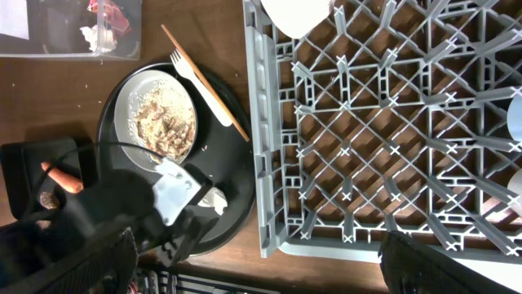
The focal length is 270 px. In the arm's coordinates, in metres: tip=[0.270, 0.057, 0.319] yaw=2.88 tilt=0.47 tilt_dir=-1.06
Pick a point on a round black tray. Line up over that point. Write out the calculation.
Round black tray: pixel (220, 156)
Going straight down, the gripper lands at: (331, 150)
Error right in the image: about -0.188 m
Error up in the image: about -0.019 m
Image right, in the arm's axes = (cos(yaw), sin(yaw)) = (cos(2.88), sin(2.88)) = (-0.966, 0.259)
Image up, in the arm's axes = (-sin(yaw), cos(yaw)) = (-0.259, -0.966)
Move = error right * image right + error up * image up = -0.188 * (-0.966, 0.259) + (-0.019) * (-0.259, -0.966) = (0.187, -0.030) m
New position = tip + move = (0.270, 0.057) + (0.187, -0.030) = (0.457, 0.027) m
Distance to move = sqrt(0.187^2 + (-0.030)^2) = 0.189 m
Already lined up (within 0.02 m)? 0.189 >= 0.02, so no
